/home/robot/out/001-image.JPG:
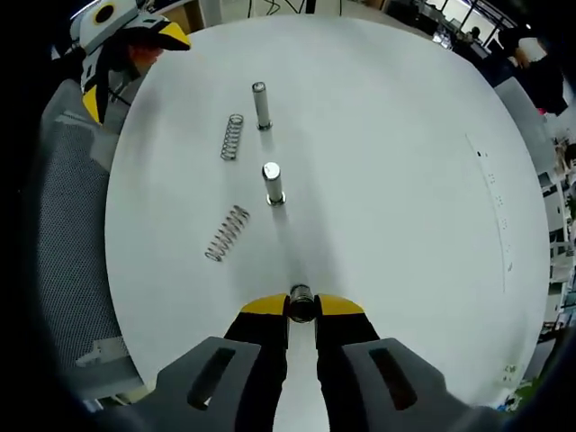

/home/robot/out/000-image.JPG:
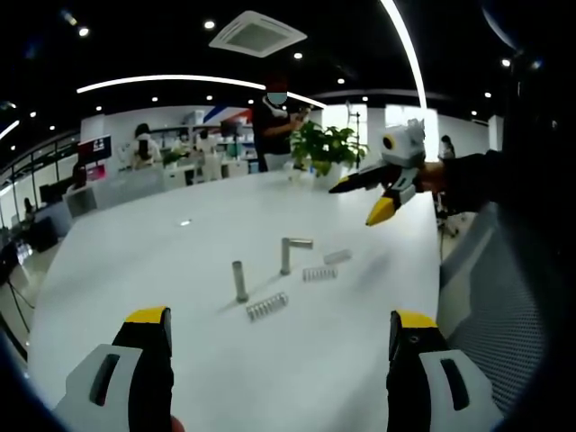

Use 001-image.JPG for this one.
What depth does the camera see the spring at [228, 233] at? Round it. Approximately 16 cm.
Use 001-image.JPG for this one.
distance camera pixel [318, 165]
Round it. Around 18 cm.
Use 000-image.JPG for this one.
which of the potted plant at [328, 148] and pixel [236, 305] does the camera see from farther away The potted plant at [328, 148], by depth.
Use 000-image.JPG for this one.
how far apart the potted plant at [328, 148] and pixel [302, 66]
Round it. The distance is about 359 cm.
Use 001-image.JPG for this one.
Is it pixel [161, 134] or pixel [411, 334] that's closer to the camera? I'd say pixel [411, 334].
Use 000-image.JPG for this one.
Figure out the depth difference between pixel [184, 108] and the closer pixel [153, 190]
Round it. By about 284 cm.
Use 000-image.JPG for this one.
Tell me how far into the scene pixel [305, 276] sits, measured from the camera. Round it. I'd say 28 cm.
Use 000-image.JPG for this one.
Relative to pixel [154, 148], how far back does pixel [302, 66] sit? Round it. My estimate is 90 cm.
